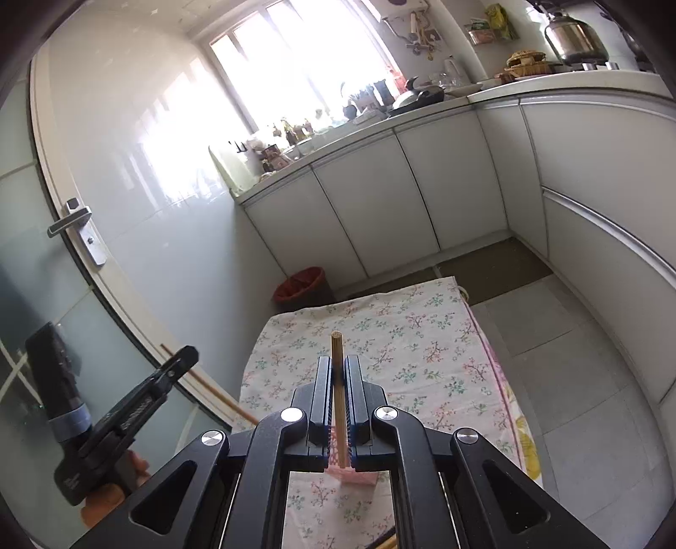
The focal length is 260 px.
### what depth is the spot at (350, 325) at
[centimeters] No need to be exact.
70

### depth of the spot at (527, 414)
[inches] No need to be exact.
20

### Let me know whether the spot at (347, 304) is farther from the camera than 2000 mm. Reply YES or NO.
NO

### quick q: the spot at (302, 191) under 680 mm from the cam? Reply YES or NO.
NO

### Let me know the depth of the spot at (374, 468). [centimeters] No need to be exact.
7

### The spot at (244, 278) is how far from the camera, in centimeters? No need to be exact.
101

